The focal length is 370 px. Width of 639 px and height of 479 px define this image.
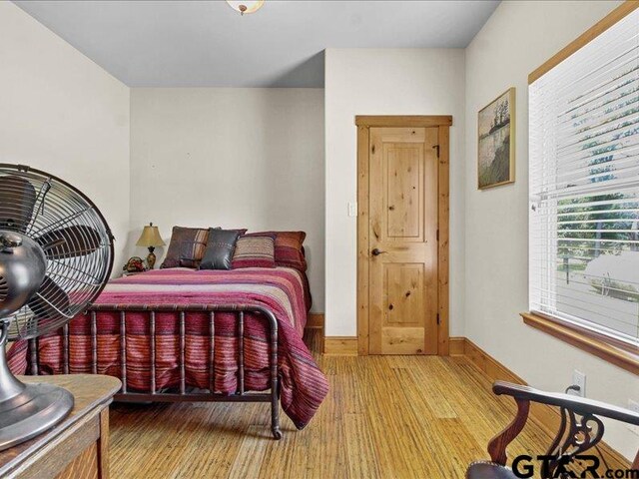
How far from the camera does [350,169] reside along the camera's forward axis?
123 inches

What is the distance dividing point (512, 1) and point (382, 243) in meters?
1.84

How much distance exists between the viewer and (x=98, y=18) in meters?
2.71

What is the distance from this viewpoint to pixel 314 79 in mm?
3725

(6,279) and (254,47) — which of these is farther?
(254,47)

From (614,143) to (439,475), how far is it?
1.53 m

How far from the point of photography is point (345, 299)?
10.3 feet

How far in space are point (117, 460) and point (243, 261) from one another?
1873mm

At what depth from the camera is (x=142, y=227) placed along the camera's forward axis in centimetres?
402

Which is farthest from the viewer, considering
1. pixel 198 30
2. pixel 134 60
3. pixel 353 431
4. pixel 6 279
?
pixel 134 60

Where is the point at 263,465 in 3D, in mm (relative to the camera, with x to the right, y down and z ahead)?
(-242, 968, 1605)

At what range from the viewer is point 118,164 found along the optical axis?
3820 millimetres

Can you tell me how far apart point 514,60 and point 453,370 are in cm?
212

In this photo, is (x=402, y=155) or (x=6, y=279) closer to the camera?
(x=6, y=279)

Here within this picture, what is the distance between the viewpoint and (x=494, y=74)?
2.59 meters

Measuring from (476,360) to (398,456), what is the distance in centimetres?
143

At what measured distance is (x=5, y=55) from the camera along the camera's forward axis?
2.52m

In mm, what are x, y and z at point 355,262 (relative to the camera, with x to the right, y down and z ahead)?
(304, 196, 3131)

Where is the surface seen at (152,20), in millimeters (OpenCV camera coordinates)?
(-1214, -1591, 2723)

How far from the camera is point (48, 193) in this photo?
2.57 feet

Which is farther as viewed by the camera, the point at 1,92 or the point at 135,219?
the point at 135,219

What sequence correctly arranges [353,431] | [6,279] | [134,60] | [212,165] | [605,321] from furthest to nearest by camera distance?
1. [212,165]
2. [134,60]
3. [353,431]
4. [605,321]
5. [6,279]

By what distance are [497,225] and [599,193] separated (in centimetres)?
92
